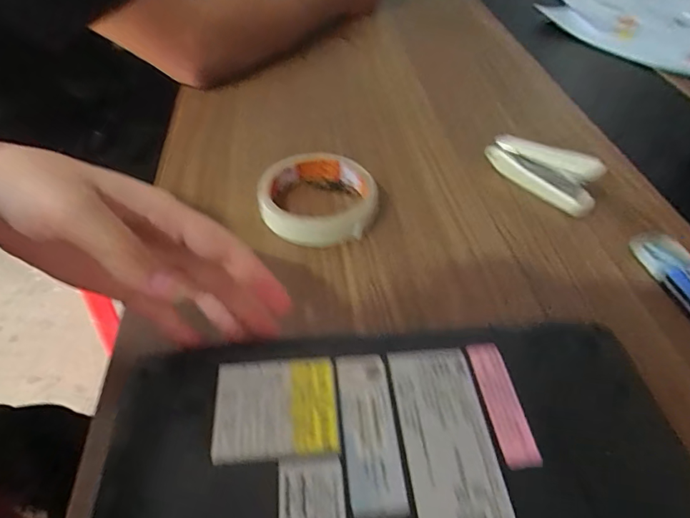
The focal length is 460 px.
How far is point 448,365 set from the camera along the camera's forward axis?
22.9 cm

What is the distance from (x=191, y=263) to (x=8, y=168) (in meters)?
0.087

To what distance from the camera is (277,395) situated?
0.708 feet

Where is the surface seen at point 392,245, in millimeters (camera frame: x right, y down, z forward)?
(35, -10, 337)

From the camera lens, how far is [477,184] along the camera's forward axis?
1.295 ft

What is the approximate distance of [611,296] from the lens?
0.310 meters

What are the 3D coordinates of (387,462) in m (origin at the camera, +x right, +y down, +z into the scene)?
(0.018, 0.087, 0.197)

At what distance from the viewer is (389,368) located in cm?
22.7

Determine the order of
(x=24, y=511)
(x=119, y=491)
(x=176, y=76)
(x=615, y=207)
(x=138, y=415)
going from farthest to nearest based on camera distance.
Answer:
(x=176, y=76), (x=615, y=207), (x=24, y=511), (x=138, y=415), (x=119, y=491)

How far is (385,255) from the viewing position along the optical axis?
1.087 ft

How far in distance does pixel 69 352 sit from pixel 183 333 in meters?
1.202

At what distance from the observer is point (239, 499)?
0.602 ft

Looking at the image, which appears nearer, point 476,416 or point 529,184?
point 476,416

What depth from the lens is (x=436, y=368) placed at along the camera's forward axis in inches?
8.99

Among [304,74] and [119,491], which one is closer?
[119,491]

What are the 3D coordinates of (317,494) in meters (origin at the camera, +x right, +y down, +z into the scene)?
(-0.011, 0.096, 0.187)

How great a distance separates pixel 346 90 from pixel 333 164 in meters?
0.170

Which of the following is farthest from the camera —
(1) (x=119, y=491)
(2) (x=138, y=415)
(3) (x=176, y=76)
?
(3) (x=176, y=76)

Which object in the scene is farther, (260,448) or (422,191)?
(422,191)

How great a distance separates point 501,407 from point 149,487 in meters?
0.160

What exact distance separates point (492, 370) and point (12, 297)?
140.3 cm

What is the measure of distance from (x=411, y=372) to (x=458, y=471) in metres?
0.049

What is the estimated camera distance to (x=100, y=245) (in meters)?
0.187
